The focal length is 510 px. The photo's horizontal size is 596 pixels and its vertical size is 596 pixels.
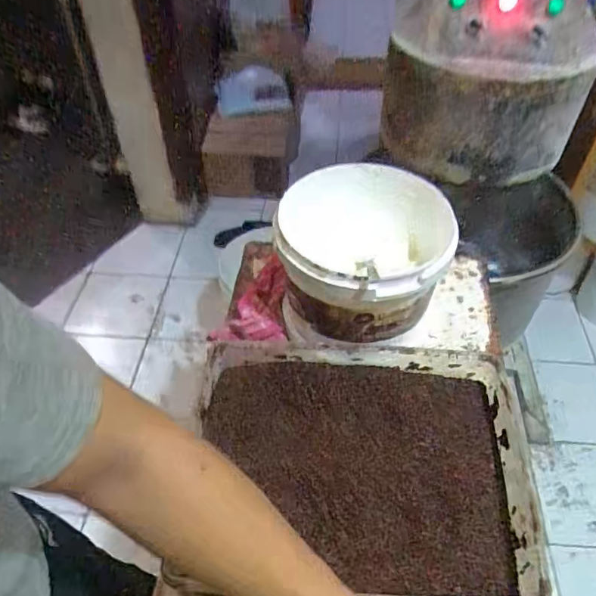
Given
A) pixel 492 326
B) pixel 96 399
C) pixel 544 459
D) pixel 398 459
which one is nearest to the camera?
pixel 96 399

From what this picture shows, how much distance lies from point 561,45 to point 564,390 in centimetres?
118.6

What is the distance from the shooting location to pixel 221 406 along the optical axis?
61.2cm

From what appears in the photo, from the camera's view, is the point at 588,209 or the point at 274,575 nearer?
the point at 274,575

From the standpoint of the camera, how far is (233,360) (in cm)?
64.9

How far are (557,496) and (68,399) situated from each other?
1.504 metres

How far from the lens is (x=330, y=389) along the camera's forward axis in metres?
0.627

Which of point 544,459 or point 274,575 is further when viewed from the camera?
point 544,459

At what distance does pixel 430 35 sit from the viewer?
1013mm

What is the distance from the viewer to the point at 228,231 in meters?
2.130

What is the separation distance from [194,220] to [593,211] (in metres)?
1.534

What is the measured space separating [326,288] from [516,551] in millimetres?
340

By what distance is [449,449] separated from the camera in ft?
1.892

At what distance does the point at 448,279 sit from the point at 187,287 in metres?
1.286

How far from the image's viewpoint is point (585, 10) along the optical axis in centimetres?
92.3

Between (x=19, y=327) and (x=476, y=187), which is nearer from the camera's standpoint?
(x=19, y=327)

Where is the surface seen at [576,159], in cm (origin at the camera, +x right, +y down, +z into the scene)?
(81.3, -40.0, 149.2)

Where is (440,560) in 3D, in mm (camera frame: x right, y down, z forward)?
(145, 269, 499)

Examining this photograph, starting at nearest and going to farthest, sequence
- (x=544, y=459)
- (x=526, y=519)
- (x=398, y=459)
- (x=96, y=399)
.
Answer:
(x=96, y=399), (x=526, y=519), (x=398, y=459), (x=544, y=459)

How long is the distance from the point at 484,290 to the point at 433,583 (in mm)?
449

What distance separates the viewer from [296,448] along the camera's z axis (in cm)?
58.1

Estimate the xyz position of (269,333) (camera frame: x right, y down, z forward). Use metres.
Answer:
(-0.037, 0.048, 0.680)

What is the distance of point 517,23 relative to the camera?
3.327ft
